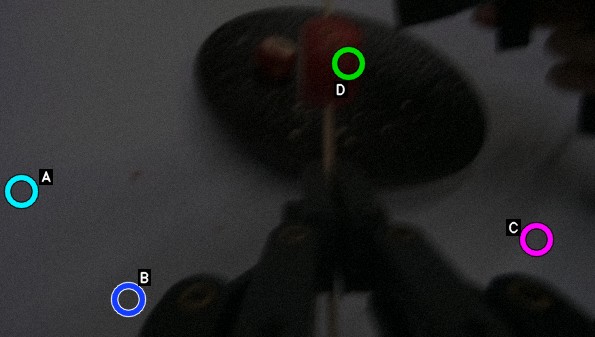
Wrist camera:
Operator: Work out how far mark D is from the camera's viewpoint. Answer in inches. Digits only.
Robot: 3.8
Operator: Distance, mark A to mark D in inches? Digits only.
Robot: 6.5
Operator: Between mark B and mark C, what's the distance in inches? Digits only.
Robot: 8.6
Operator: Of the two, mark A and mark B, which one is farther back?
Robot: mark A
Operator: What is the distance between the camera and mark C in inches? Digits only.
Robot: 7.0
